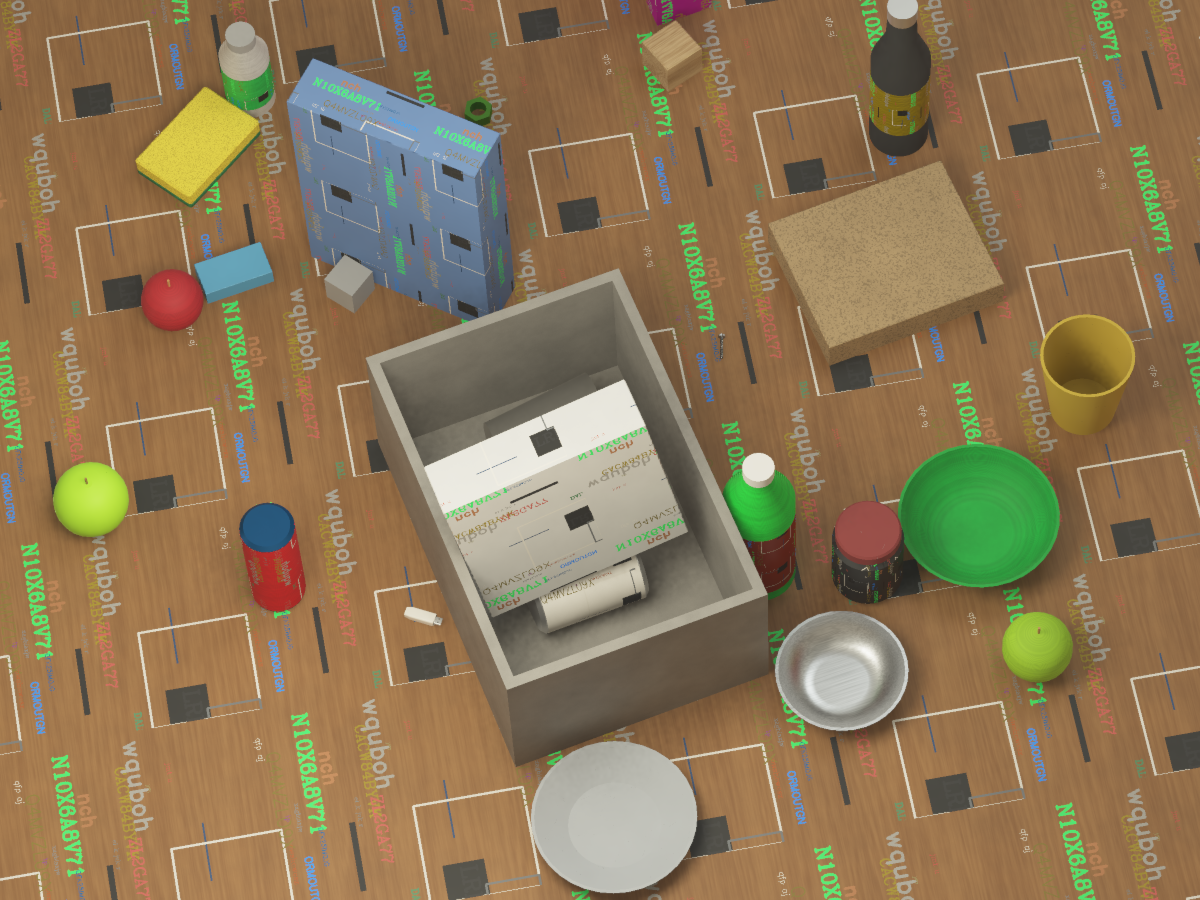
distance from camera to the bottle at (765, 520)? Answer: 16.0ft.
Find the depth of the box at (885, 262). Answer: 16.9ft.
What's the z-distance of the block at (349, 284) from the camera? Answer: 16.9ft.
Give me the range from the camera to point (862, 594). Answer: 16.4ft.
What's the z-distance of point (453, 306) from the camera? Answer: 16.9ft.
